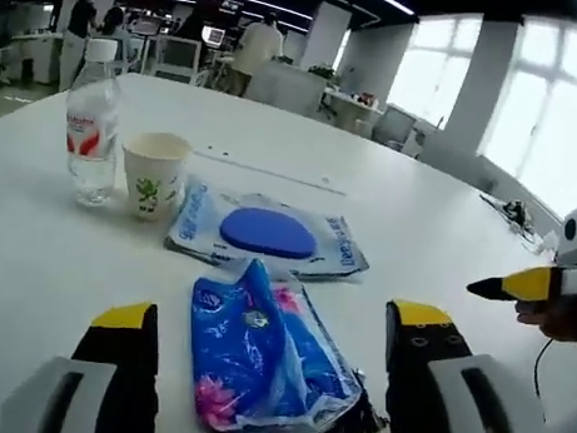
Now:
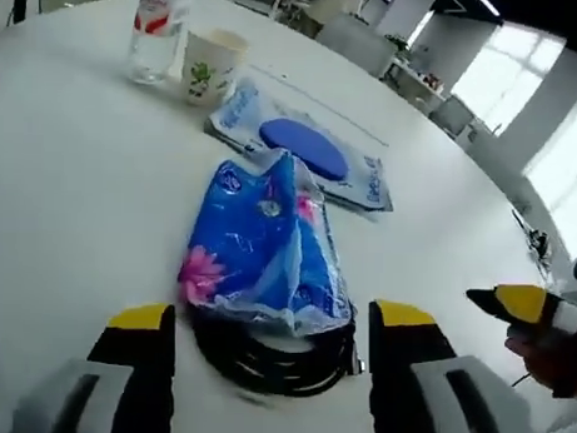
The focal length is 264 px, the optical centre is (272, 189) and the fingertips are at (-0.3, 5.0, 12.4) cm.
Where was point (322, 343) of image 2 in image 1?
[341, 419]
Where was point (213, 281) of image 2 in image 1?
[229, 405]
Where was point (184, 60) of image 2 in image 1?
[126, 175]
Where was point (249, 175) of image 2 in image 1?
[225, 286]
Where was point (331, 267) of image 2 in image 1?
[327, 350]
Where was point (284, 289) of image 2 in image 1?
[294, 397]
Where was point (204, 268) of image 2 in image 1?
[216, 396]
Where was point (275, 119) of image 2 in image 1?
[231, 213]
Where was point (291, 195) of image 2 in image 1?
[271, 302]
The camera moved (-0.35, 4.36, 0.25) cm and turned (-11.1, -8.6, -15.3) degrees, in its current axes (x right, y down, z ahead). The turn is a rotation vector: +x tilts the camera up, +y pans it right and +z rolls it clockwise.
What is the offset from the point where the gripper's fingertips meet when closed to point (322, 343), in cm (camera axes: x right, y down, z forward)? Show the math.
Same point in image 1: (341, 419)
Lens distortion: too large to triangulate
Depth ≈ 14.6 cm
Right of the camera ≈ 3.2 cm
Down from the camera ≈ 9.8 cm
Offset = (right, down, depth) − fingertips = (3.2, 9.8, 14.6) − (-0.3, 5.0, 12.4) = (3.5, 4.8, 2.2) cm
Would the fingertips close on that exact spot? no
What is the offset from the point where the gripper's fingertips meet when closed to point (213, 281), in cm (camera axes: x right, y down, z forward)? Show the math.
Same point in image 1: (229, 405)
Lens distortion: too large to triangulate
Depth ≈ 14.0 cm
Right of the camera ≈ -3.3 cm
Down from the camera ≈ 5.2 cm
Offset = (right, down, depth) − fingertips = (-3.3, 5.2, 14.0) − (-0.3, 5.0, 12.4) = (-3.0, 0.2, 1.6) cm
Would the fingertips close on that exact spot? no
